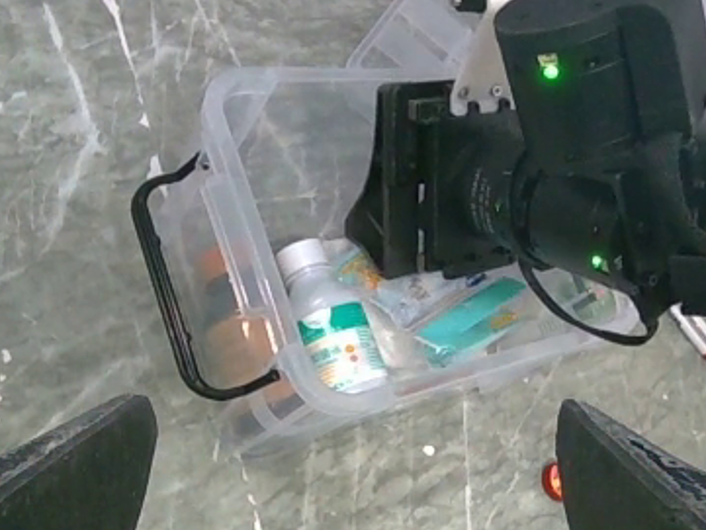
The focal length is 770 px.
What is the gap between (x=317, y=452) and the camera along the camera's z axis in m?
0.42

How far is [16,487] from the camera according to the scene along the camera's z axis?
0.321 feet

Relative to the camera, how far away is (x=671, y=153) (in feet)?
0.89

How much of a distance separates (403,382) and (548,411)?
221mm

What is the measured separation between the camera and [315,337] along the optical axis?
40.7 centimetres

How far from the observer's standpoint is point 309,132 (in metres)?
0.52

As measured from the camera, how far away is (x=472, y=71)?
0.37 metres

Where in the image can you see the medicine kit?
(229,126)

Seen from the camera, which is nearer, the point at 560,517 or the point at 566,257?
the point at 566,257

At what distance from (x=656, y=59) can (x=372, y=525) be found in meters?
0.28

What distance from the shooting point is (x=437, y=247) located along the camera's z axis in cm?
38.7

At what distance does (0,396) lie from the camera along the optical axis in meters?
0.36

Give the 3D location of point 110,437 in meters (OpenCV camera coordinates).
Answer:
(-0.042, 0.030, 0.131)

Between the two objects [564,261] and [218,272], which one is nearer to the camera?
[564,261]

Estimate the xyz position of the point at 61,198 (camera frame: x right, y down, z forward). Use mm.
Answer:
(-156, -35, 421)

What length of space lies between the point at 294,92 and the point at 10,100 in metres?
0.17

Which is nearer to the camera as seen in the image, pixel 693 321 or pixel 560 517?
pixel 560 517

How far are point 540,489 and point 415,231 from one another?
0.20 m
